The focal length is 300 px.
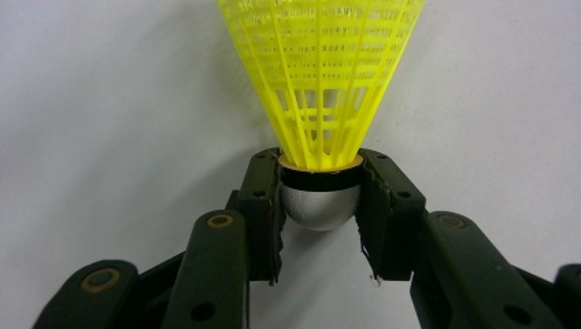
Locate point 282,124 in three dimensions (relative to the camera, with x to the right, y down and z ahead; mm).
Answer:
(-2, -10, 71)

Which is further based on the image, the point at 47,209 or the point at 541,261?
the point at 541,261

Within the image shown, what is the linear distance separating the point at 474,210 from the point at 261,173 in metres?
0.092

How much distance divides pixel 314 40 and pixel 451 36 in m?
0.084

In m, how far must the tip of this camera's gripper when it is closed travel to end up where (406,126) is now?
0.041

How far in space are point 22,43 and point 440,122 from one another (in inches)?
5.93

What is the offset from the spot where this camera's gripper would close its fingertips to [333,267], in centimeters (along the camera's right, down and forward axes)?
(0.7, 3.2, 0.0)

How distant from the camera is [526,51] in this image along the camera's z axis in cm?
11.8

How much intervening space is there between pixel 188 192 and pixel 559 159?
0.487 ft

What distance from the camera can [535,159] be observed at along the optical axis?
120 millimetres

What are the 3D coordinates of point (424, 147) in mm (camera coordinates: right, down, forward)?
(52, -7, 115)

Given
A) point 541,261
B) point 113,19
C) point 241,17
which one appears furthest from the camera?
point 541,261

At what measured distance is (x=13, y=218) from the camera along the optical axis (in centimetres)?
10.1

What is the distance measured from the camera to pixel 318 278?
0.371 ft

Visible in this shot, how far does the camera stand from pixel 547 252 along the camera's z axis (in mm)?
123

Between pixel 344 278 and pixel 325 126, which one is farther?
pixel 344 278

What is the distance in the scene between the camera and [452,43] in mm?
114

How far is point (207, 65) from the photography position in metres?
0.105

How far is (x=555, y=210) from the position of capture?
12.2cm

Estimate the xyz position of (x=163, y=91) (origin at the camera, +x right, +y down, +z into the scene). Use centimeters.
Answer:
(-4.5, -2.6, 10.4)

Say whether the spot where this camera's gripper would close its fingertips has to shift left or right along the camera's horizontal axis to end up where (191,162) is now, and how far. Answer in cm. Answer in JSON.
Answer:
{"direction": "left", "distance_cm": 4.5}

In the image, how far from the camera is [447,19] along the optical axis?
0.114 meters

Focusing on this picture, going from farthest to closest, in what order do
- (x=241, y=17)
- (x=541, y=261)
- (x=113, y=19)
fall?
(x=541, y=261) → (x=113, y=19) → (x=241, y=17)

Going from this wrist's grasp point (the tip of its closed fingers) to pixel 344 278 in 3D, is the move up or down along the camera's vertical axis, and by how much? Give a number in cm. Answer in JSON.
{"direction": "down", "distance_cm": 3.6}

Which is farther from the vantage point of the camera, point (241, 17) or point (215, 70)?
point (215, 70)

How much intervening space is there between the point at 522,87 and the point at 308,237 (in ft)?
0.342
